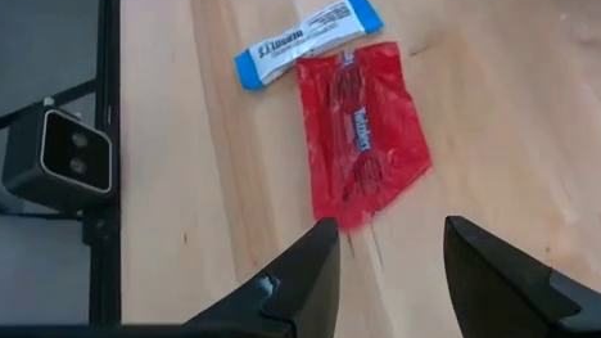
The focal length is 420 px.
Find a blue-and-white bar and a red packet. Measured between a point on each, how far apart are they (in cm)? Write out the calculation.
Blue-and-white bar: at (310, 35), depth: about 25.6 cm
Red packet: at (364, 133), depth: about 22.2 cm
Difference in the image plane: about 7.1 cm
Depth difference = 25.6 - 22.2 = 3.4 cm
Total distance = sqrt(difference in the image plane^2 + depth difference^2) = sqrt(7.1^2 + 3.4^2) = 7.9 cm
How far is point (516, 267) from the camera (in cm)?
7.8
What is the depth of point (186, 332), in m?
0.035
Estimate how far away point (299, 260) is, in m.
0.080
